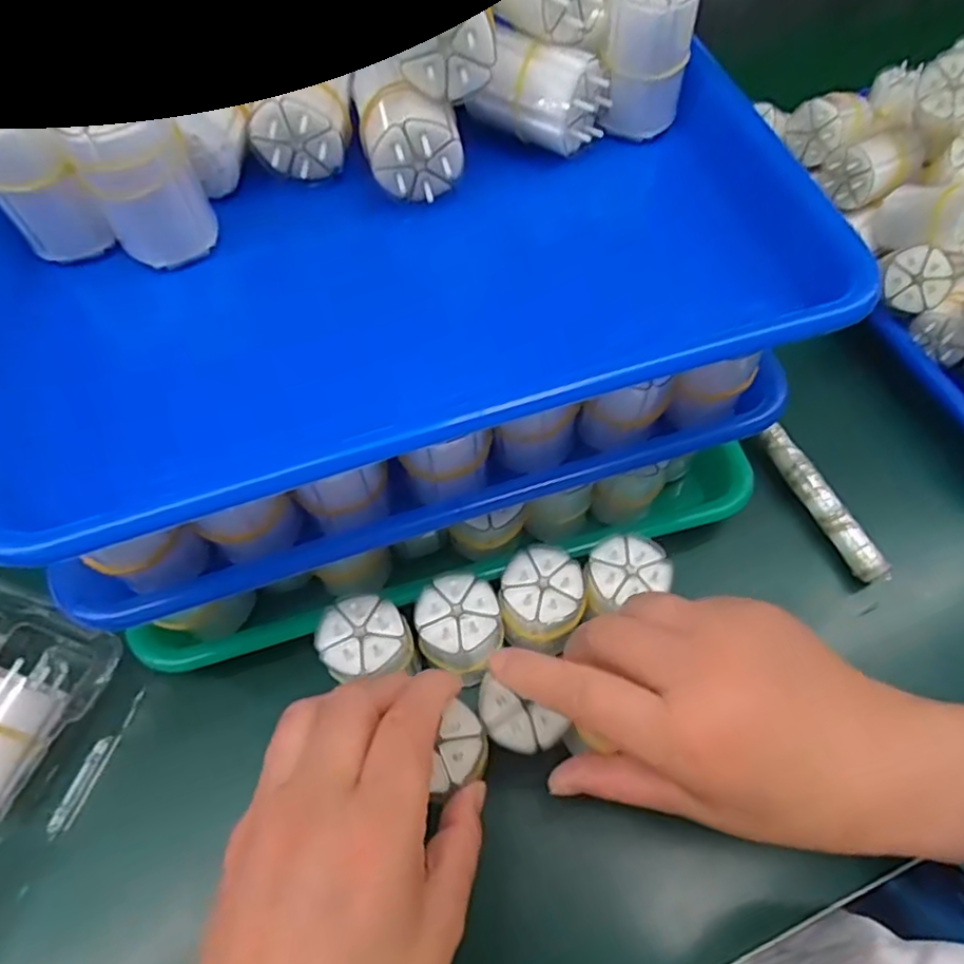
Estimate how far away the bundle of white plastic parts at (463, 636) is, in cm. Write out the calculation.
Edges: (463, 573), (463, 685)
Physical size ≈ 5.3 cm
Apparent size = 685 − 573 = 112 px
Focal length ≈ 680 px
Distance from the camera = focal length × physical size / apparent size = 680 × 5.3 / 112 = 32.2 cm
